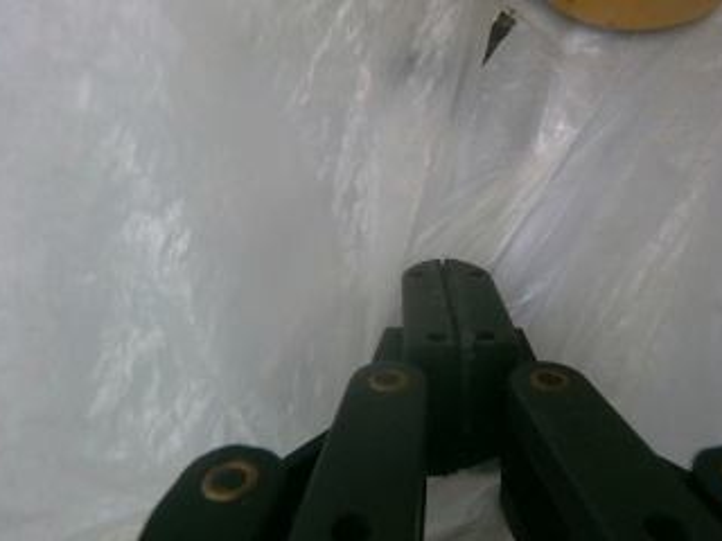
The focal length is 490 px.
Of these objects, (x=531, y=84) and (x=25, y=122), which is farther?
(x=25, y=122)

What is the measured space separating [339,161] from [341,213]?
0.01 meters

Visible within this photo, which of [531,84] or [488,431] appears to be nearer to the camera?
[488,431]

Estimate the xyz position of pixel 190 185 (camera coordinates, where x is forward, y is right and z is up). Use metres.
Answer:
(0.131, -0.044, 0.022)

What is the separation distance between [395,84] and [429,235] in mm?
40

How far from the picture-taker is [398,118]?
12.4cm

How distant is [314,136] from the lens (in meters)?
0.13

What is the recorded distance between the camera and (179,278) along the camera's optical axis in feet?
0.43

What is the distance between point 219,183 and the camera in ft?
0.43

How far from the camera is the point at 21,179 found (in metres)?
0.15

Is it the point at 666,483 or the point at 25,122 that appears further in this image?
the point at 25,122

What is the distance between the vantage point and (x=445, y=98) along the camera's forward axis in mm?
121

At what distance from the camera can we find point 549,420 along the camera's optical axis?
6.1 centimetres

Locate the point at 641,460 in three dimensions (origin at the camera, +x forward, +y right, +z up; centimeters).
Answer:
(5.3, 3.2, -2.2)

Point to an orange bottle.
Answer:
(628,7)

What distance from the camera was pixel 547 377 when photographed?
7.1cm

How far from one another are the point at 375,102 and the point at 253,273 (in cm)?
5.4

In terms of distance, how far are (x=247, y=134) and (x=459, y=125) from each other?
0.06 m
